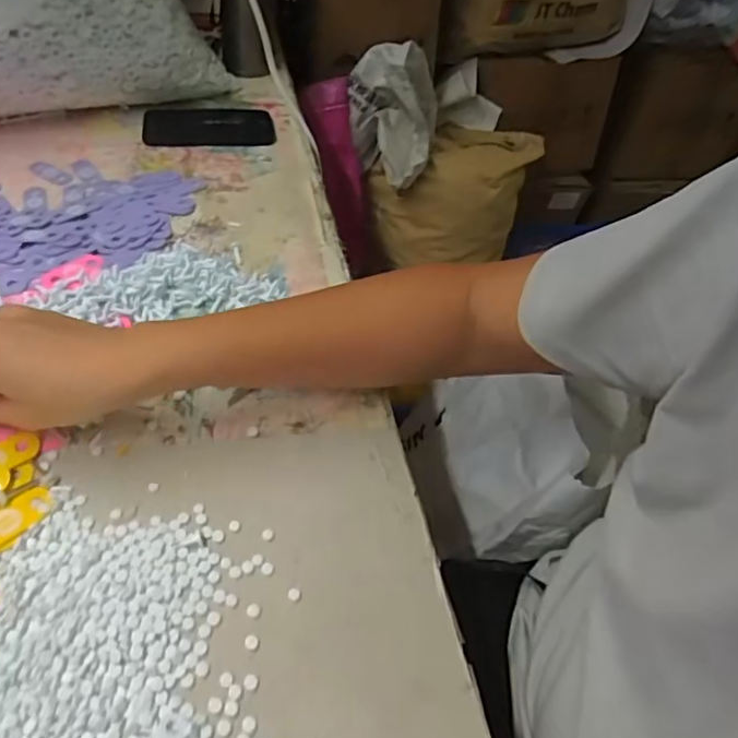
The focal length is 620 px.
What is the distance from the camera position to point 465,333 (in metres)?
0.44

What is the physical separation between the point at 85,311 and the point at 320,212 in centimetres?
27.4

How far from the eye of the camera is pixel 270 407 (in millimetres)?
481

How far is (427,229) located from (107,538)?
0.99 metres

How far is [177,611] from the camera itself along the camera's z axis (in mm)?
381

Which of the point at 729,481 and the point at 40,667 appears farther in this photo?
the point at 40,667

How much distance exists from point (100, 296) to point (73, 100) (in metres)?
0.33

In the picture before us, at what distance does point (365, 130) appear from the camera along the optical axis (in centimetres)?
113.6

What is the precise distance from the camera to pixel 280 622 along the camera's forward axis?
1.286 feet

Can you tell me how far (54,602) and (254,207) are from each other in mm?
417

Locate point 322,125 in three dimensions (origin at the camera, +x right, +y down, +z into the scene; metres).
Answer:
(-0.086, -0.447, 1.072)

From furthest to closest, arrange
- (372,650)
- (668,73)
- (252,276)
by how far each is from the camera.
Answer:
(668,73), (252,276), (372,650)

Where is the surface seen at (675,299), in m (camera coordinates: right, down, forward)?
(0.141, -0.036, 0.315)

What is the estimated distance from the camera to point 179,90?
734mm

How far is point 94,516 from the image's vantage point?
404 millimetres

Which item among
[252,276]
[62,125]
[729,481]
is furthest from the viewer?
[62,125]

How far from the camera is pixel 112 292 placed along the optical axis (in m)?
0.51

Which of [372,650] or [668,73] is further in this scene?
[668,73]

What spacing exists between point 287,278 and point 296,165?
0.21m

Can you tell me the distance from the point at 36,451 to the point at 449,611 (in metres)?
0.29

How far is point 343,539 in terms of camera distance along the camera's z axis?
43.0 cm

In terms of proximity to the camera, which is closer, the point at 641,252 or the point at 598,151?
the point at 641,252

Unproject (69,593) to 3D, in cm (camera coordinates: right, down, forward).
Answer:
(-18.0, 13.1, 37.1)
